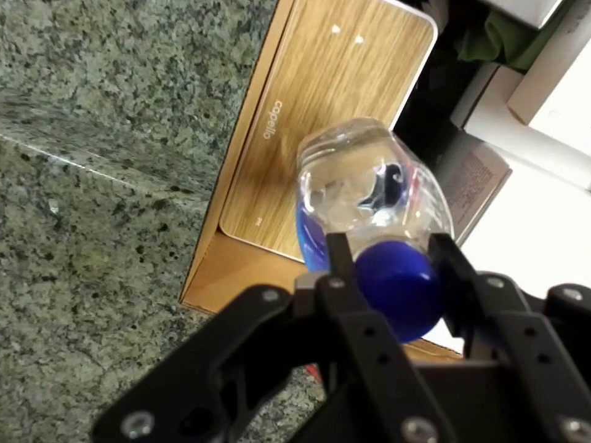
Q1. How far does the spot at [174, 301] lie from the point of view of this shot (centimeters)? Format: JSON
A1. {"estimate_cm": 46.5}

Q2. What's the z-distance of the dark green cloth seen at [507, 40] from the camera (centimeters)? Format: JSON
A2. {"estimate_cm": 30.6}

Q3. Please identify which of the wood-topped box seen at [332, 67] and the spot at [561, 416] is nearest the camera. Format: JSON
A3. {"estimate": "spot at [561, 416]"}

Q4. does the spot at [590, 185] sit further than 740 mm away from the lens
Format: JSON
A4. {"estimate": false}

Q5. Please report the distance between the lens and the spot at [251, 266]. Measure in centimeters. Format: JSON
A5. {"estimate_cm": 34.6}

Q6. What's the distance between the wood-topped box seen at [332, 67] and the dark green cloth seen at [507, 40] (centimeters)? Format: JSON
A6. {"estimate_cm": 12.3}

